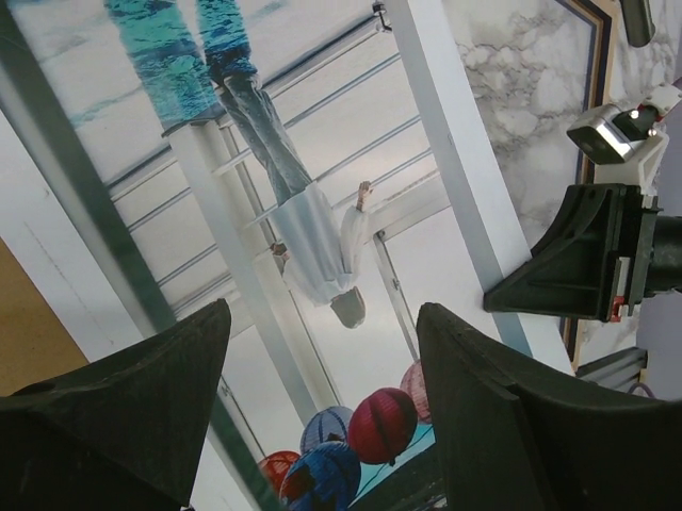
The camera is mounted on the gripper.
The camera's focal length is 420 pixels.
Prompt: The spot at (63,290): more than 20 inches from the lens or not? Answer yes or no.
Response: No.

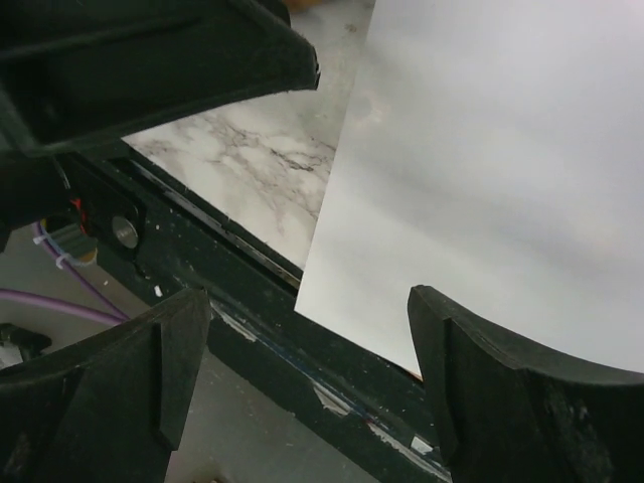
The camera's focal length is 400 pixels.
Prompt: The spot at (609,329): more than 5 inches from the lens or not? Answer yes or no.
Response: Yes.

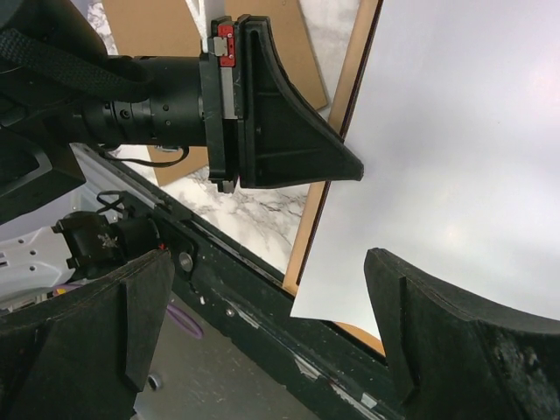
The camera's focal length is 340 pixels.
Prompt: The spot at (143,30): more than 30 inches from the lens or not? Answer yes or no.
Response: No.

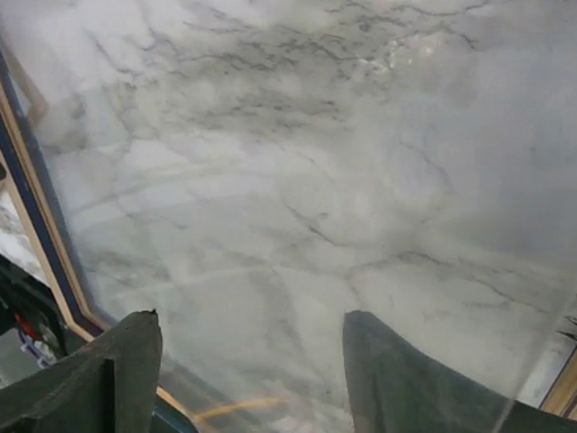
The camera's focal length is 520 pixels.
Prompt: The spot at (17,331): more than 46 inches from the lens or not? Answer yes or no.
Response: No.

